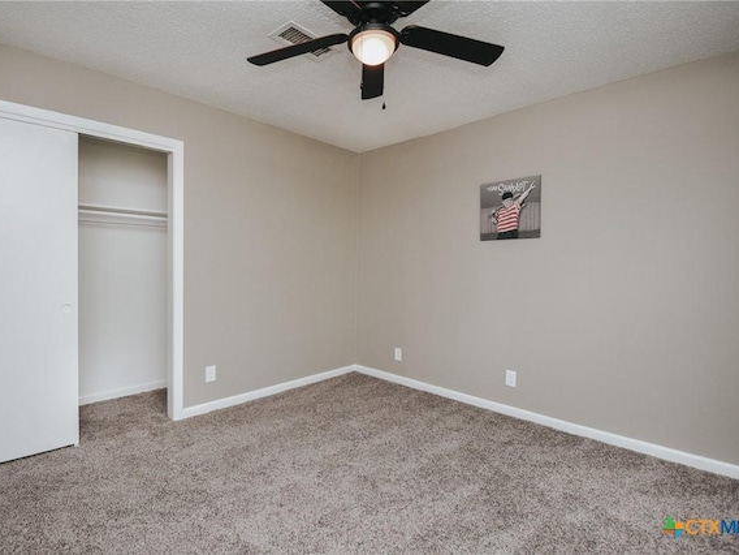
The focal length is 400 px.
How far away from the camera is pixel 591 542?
184 cm

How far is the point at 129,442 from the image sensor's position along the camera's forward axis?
8.77ft

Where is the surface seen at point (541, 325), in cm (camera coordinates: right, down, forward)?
(135, 37, 318)

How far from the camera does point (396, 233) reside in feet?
13.8

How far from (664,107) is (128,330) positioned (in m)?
4.51

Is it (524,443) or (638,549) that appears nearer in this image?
(638,549)

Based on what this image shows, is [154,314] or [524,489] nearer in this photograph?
[524,489]

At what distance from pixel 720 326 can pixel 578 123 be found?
1.61m

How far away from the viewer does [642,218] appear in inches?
107

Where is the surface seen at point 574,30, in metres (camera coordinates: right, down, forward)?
(1.10, -1.33, 2.19)

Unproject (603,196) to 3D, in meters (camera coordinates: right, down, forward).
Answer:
(1.64, -0.57, 2.87)

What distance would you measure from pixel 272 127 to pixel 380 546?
11.0 ft

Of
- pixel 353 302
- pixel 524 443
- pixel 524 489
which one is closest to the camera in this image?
pixel 524 489

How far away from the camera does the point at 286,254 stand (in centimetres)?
385

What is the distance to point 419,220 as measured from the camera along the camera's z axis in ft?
13.1

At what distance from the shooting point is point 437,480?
234 cm

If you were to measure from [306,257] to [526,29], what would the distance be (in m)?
2.63

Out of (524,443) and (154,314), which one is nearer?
(524,443)

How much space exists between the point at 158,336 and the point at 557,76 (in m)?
3.97

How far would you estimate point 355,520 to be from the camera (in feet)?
6.39

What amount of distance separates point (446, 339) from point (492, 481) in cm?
157

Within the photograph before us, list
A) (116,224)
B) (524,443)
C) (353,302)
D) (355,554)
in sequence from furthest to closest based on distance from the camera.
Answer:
(353,302), (116,224), (524,443), (355,554)

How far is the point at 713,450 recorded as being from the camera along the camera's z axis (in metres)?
2.49
